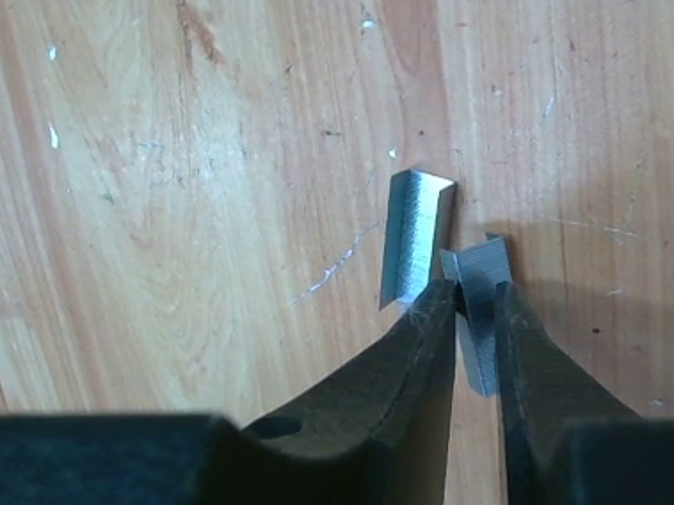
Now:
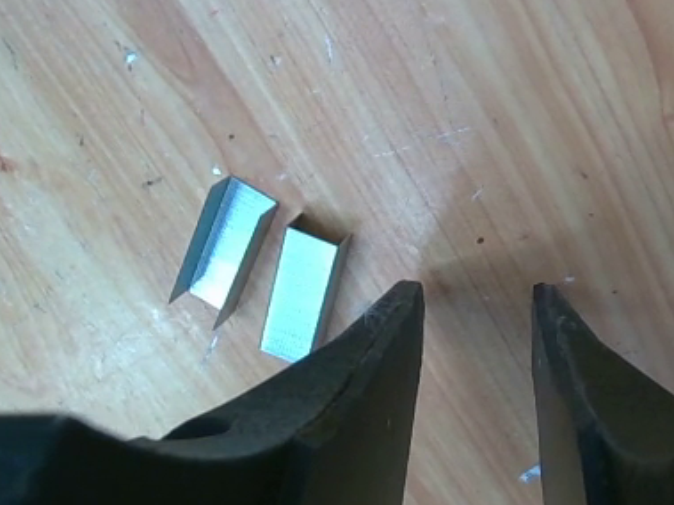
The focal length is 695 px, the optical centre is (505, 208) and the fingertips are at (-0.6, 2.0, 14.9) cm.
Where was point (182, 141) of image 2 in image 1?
[375, 114]
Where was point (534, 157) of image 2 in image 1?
out of view
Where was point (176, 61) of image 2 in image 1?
[407, 47]
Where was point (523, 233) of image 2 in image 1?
[638, 345]
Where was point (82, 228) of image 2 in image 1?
[251, 138]
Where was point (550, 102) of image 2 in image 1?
out of view
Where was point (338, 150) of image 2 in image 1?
[510, 192]
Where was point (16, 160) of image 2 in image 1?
[224, 56]
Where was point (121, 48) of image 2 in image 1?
[364, 12]
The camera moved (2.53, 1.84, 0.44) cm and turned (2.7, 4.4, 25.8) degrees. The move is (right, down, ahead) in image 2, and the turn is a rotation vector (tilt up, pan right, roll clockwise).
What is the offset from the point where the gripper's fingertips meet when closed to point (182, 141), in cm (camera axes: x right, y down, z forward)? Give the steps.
In image 1: (375, 114)
Lens distortion: small
Without the rotation = (375, 114) rotated by (-2.7, -4.4, -25.8) degrees = (300, 223)
Shift in x = 300 - 182 = 118 px
Pixels from centre = 300 - 505 = -205 px
Depth = (focal length * move right - pixels from centre * move ahead) / shift = (695 * 2.53 - (-205) * 0.44) / 118 = (1758.35 - (-90.2)) / 118 = 1848.55 / 118 = 15.7 cm
Right of the camera = (x - centre x) * depth / focal length = (182 - 505) * 15.7 / 695 = -7.3 cm
Down from the camera = (y - centre y) * depth / focal length = (141 - 208) * 15.7 / 695 = -1.5 cm
Offset = (right, down, depth) - fingertips = (-7.3, -1.5, 15.7) - (-0.6, 2.0, 14.9) = (-6.7, -3.5, 0.8) cm
If I closed now, would that point be between the fingertips? no
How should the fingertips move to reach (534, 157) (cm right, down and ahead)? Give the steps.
In image 1: out of view, so can't triangulate
Depth ≈ 14.0 cm
Right of the camera = (x - centre x) * depth / focal length = (534 - 505) * 14.0 / 695 = 0.6 cm
Down from the camera = (y - centre y) * depth / focal length = (157 - 208) * 14.0 / 695 = -1.0 cm
Offset = (right, down, depth) - fingertips = (0.6, -1.0, 14.0) - (-0.6, 2.0, 14.9) = (1.2, -3.0, -0.9) cm
If I closed now, would that point be between the fingertips? no
